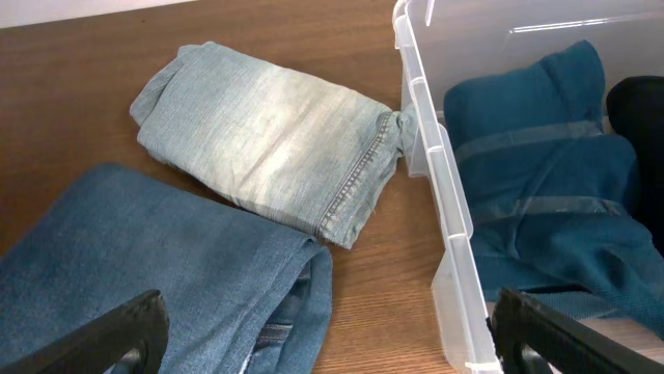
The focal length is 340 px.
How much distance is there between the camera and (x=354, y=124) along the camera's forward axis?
0.312 m

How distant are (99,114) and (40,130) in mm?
68

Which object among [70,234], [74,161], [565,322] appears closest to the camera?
[565,322]

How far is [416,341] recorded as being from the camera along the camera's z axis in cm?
26.8

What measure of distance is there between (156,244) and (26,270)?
0.306ft

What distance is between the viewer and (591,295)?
0.764 ft

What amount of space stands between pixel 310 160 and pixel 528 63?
228mm

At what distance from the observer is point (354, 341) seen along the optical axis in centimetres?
27.1

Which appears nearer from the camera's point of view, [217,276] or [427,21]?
[217,276]

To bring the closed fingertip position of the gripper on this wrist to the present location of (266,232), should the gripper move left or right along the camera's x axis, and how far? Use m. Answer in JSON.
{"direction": "left", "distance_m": 0.049}

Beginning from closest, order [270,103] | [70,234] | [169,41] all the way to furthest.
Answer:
[70,234], [270,103], [169,41]

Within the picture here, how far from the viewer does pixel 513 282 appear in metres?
0.251

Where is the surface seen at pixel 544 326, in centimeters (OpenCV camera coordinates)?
(4.6, 3.0, 7.3)

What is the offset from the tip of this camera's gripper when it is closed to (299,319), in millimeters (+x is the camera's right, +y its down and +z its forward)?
(-25, 68, 166)

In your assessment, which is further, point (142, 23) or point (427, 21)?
point (142, 23)

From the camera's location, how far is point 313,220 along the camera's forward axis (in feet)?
0.884

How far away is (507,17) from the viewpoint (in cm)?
27.6

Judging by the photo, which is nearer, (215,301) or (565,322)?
(565,322)

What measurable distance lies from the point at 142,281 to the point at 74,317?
0.050 metres

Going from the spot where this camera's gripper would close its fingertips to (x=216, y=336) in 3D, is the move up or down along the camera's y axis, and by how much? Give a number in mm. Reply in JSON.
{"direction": "down", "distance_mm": 64}

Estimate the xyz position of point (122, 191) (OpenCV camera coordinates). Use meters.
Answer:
(-0.177, 0.003, 0.281)

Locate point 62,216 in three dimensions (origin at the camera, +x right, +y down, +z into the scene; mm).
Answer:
(-217, 23, 268)

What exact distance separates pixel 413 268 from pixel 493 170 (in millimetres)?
106

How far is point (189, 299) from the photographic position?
0.235m

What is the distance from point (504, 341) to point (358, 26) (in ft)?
1.414

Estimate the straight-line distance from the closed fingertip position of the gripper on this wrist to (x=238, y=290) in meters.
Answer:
0.155

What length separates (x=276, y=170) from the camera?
30.0cm
